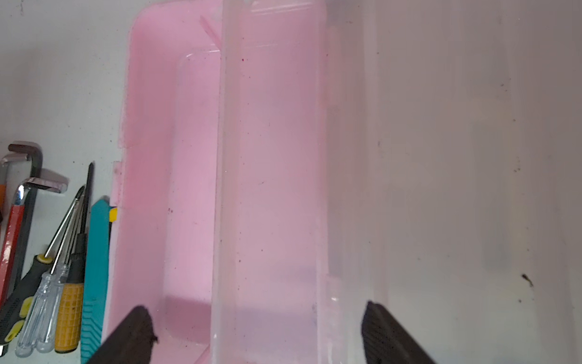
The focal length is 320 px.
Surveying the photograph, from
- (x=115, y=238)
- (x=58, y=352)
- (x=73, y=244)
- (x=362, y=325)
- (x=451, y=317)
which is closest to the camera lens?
(x=362, y=325)

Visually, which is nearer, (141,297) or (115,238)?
(115,238)

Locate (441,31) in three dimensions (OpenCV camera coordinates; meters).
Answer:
(0.121, -0.116, 0.264)

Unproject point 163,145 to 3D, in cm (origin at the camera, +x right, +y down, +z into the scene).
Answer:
(-11.9, -3.2, 27.8)

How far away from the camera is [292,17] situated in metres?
0.203

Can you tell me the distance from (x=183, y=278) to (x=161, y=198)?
0.070 meters

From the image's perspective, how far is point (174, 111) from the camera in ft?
0.970

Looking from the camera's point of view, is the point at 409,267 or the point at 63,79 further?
the point at 63,79

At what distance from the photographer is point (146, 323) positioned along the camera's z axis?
8.9 centimetres

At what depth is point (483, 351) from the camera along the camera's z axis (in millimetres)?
251

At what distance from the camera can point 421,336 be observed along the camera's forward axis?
25.7 cm

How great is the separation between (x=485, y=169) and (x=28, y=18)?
0.503 metres

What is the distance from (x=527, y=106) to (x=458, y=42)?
67 millimetres

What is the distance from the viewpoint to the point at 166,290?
28.8cm

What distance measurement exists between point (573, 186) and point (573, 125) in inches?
1.58

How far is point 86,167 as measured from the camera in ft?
1.015

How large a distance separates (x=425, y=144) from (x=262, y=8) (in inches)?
6.28

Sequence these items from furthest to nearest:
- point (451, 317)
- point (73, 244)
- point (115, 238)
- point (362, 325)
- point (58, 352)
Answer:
point (73, 244), point (58, 352), point (451, 317), point (115, 238), point (362, 325)

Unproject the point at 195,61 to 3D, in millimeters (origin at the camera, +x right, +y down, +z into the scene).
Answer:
(-96, -112, 296)

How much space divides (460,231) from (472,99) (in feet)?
0.309

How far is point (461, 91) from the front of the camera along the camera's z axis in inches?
10.25

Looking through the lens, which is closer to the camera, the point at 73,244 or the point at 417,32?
the point at 417,32

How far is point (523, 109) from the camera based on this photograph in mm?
254
